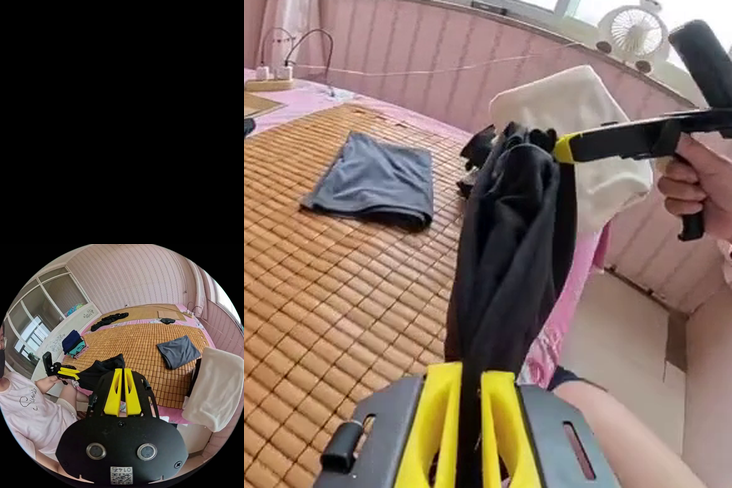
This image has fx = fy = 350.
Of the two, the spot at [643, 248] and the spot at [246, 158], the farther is the spot at [643, 248].
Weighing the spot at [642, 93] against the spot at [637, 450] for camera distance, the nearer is the spot at [637, 450].
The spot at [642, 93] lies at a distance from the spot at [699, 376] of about four feet.
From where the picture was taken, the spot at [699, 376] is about five feet away.
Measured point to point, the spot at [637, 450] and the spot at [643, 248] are six feet apart.
